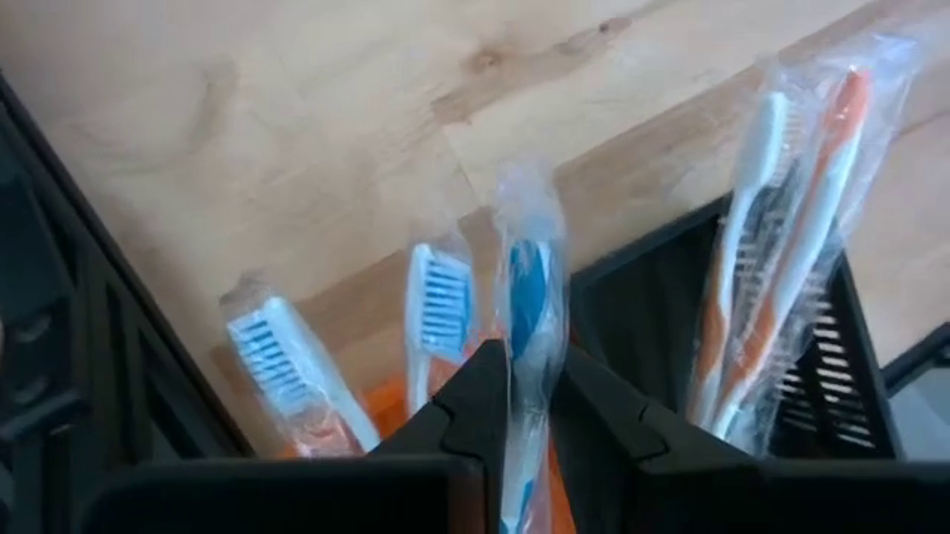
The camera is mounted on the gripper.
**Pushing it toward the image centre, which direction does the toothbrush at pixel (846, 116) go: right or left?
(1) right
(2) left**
(2)

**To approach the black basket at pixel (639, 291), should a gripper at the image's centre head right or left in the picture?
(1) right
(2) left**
(1)

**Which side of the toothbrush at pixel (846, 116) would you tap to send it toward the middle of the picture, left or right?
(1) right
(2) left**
(1)

